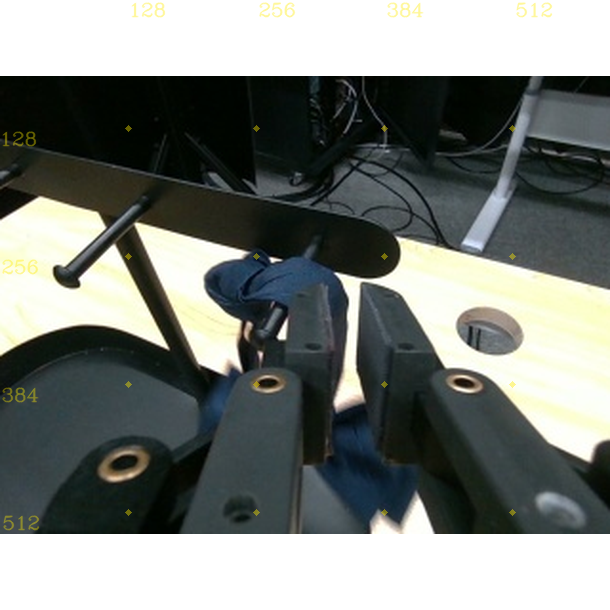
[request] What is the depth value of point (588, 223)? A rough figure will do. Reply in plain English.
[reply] Approximately 5 ft.
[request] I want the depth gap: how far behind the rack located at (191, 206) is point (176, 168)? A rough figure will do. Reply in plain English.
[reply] Estimated 4 ft.
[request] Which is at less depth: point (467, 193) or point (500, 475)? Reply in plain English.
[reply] Going with point (500, 475).
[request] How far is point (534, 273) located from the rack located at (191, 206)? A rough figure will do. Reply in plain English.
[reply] Best guess: 1 ft.
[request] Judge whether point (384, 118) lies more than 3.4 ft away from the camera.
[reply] Yes.
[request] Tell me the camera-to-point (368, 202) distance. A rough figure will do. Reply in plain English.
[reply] 5 ft from the camera.
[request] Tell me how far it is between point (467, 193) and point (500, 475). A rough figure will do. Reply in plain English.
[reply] approx 6 ft
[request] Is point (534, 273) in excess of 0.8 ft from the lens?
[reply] Yes.
